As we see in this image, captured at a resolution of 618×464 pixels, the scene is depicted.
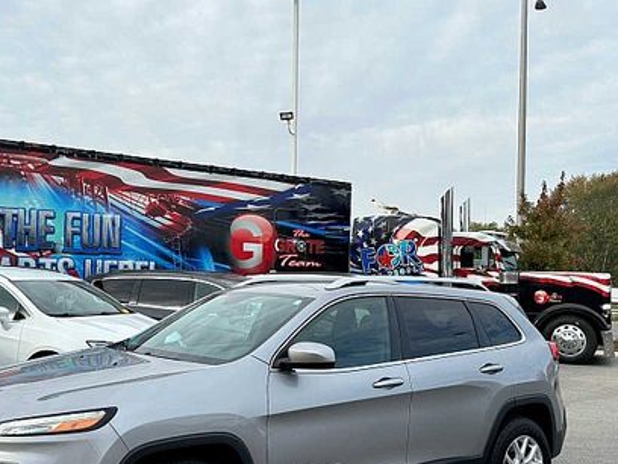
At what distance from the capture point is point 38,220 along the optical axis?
12.0 meters

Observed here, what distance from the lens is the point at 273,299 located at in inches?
187

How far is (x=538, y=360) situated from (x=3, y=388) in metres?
3.64

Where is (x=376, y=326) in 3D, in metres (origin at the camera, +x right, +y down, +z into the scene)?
(0.41, 0.57, 4.75)

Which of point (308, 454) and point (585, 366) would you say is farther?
point (585, 366)

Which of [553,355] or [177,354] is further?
[553,355]

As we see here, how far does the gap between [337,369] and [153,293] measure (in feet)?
24.1

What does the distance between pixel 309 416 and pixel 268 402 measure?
0.89 feet

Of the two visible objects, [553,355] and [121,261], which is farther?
[121,261]

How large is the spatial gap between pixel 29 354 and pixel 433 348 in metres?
4.91

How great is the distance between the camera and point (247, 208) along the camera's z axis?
15098 mm

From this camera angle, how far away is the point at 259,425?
3872mm

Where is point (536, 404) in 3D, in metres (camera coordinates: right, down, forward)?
(1.57, 1.19, 5.47)

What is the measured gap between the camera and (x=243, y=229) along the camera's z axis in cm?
1498

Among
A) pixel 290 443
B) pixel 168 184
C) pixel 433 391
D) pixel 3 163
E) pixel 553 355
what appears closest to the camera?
pixel 290 443

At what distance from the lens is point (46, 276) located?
30.1ft

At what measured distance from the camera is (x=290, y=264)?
15.8m

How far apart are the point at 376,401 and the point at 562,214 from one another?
19.3 m

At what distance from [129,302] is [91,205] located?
7.04ft

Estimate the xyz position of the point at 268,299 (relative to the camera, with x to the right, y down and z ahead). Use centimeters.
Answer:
(-25, 42, 478)

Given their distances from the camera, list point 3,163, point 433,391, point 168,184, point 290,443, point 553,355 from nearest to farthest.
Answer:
point 290,443, point 433,391, point 553,355, point 3,163, point 168,184

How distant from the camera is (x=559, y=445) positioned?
578cm

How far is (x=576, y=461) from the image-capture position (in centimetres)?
696
